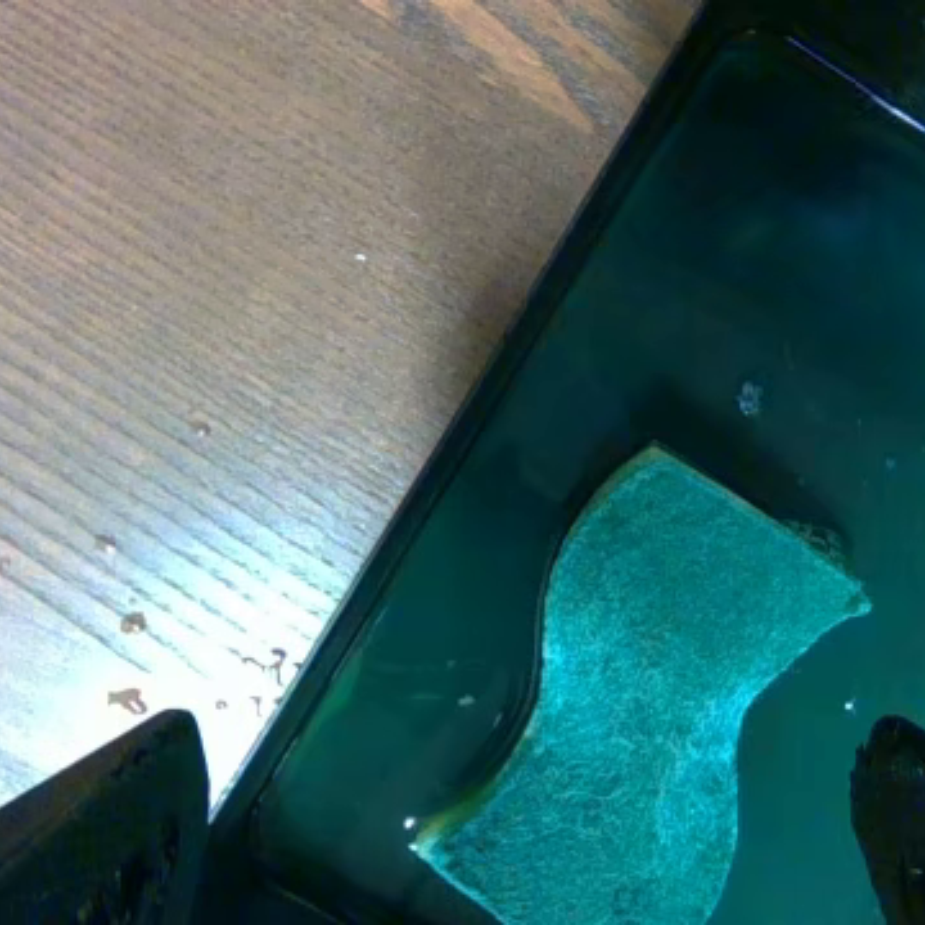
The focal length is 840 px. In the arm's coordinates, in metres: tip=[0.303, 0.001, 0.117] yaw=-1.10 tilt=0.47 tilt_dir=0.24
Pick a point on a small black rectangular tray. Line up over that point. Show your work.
Small black rectangular tray: pixel (474, 489)
Where the gripper would land: (475, 589)
Error right in the image ≈ -0.001 m
Error up in the image ≈ 0.027 m
Image right, in the arm's axes = (cos(yaw), sin(yaw)) = (cos(-1.10), sin(-1.10)) = (0.454, -0.891)
Image up, in the arm's axes = (-sin(yaw), cos(yaw)) = (0.891, 0.454)
Move = error right · image right + error up · image up = -0.001 · (0.454, -0.891) + 0.027 · (0.891, 0.454) = (0.024, 0.013) m
Goal = tip + move = (0.303, 0.001) + (0.024, 0.013) = (0.327, 0.014) m
Length of the move = √(0.024² + 0.013²) = 0.027 m
Already lined up (within 0.02 m)? 0.027 ≥ 0.02, so no
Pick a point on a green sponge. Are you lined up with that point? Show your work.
Green sponge: pixel (656, 682)
Where the gripper would land: (475, 589)
Error right in the image ≈ 0.042 m
Error up in the image ≈ -0.018 m
Image right, in the arm's axes = (cos(yaw), sin(yaw)) = (cos(-1.10), sin(-1.10)) = (0.454, -0.891)
Image up, in the arm's axes = (-sin(yaw), cos(yaw)) = (0.891, 0.454)
Move = error right · image right + error up · image up = 0.042 · (0.454, -0.891) + (-0.018) · (0.891, 0.454) = (0.003, -0.046) m
Goal = tip + move = (0.303, 0.001) + (0.003, -0.046) = (0.306, -0.045) m
Length of the move = √(0.003² + (-0.046)²) = 0.046 m
Lined up (within 0.02 m)? 0.046 ≥ 0.02, so no
